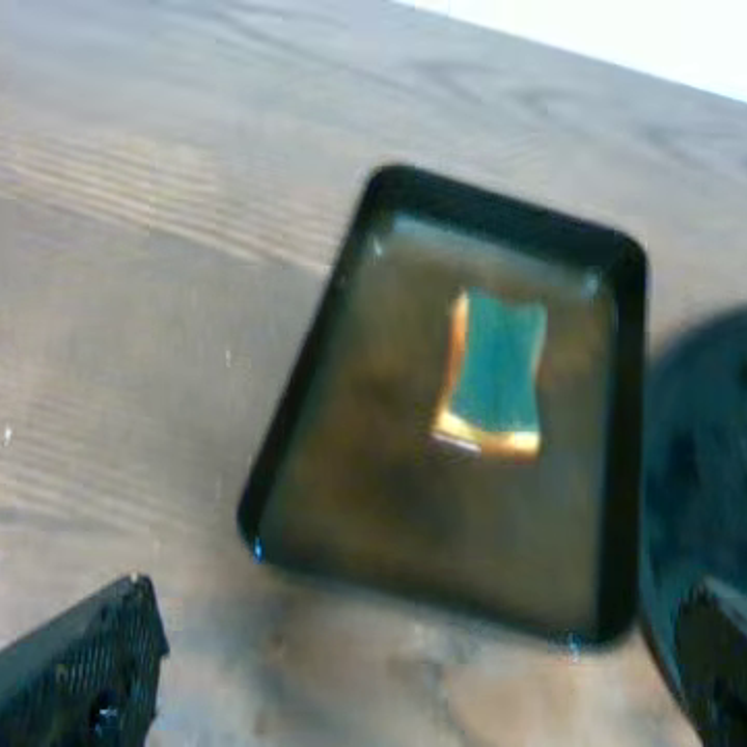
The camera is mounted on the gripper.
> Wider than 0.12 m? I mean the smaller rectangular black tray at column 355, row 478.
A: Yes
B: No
A
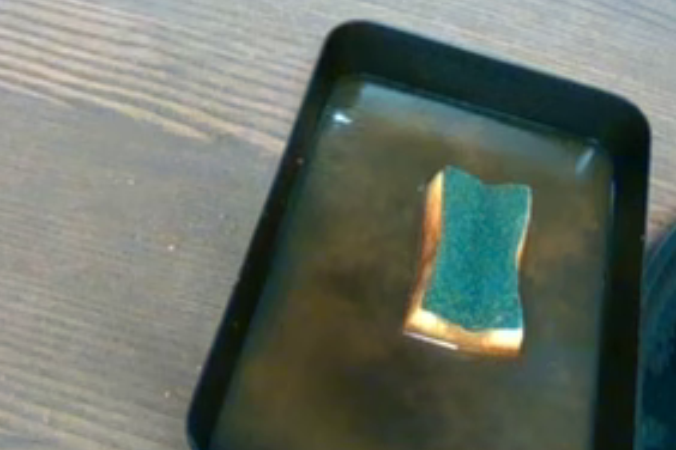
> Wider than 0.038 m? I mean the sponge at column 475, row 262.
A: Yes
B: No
A
